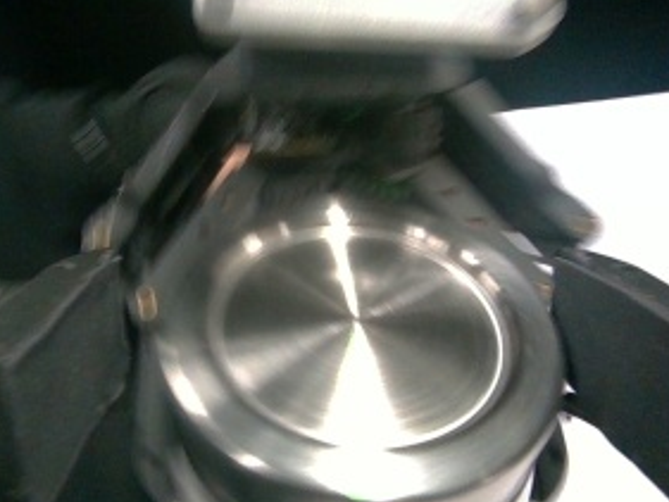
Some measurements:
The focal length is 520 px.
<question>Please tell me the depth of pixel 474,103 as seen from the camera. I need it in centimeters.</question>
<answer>The range from the camera to pixel 474,103 is 13.8 cm.</answer>
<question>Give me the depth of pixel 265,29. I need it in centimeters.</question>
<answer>In this image, the depth of pixel 265,29 is roughly 9.3 cm.</answer>
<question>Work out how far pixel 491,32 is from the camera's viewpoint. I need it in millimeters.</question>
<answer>The estimated depth of pixel 491,32 from the camera is 93 mm.</answer>
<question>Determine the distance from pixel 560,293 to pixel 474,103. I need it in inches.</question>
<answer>Measured in 3D, the distance from pixel 560,293 to pixel 474,103 is 2.5 in.</answer>
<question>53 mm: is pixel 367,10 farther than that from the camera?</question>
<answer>yes</answer>
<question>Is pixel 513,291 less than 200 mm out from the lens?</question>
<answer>yes</answer>
